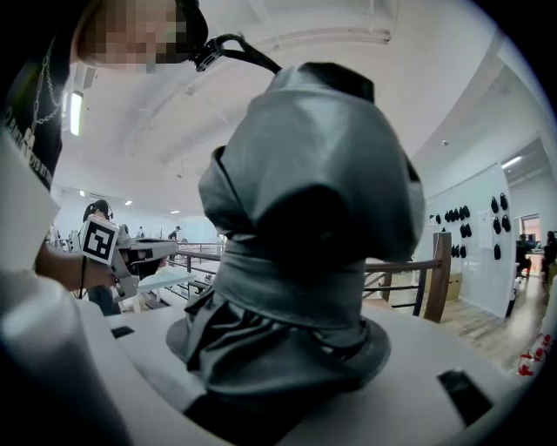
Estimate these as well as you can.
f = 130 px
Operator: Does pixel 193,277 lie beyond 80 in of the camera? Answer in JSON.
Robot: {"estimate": false}
